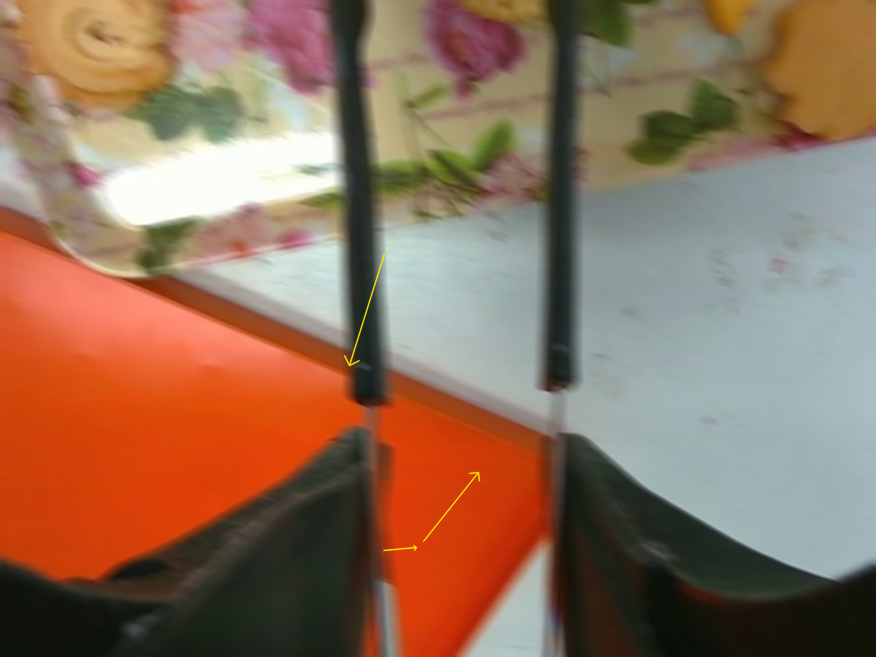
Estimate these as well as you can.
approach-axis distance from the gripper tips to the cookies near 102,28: 10.8 centimeters
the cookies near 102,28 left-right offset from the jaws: left: 10.1 centimeters
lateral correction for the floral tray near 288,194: left: 5.7 centimeters
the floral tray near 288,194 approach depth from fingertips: 9.5 centimeters
